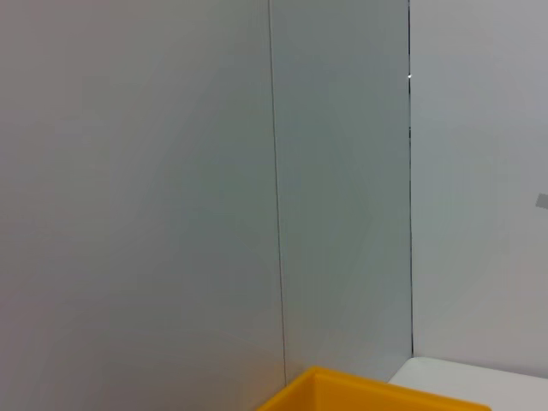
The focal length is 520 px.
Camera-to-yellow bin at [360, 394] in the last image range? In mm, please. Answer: 533 mm
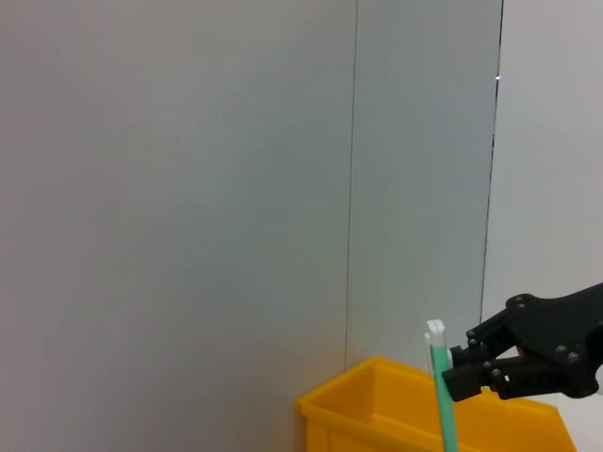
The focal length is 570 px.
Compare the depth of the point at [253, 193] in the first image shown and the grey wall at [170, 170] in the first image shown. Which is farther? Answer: the point at [253, 193] in the first image shown
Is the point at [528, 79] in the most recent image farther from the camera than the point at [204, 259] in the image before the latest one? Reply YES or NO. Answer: YES
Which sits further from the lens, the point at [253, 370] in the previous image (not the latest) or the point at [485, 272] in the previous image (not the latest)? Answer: the point at [485, 272] in the previous image (not the latest)
